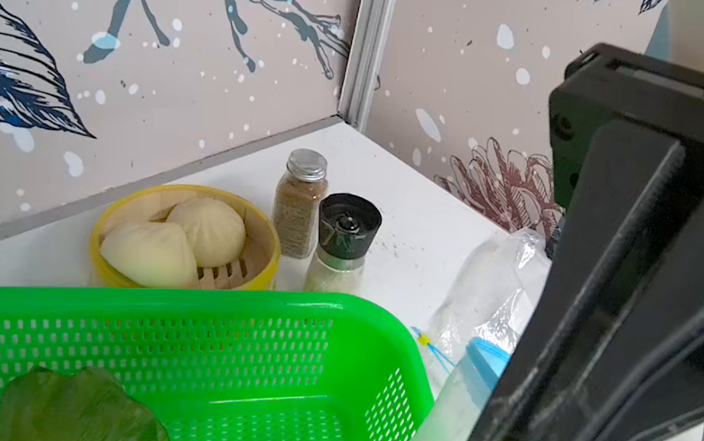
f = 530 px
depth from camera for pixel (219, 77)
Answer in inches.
Around 31.9 inches
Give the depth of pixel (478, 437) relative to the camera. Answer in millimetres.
Around 98 millimetres
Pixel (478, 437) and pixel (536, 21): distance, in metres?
Around 0.774 metres
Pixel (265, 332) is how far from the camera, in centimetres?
Around 49.1 centimetres
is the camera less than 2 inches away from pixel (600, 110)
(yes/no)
No
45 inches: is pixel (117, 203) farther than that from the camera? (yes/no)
No
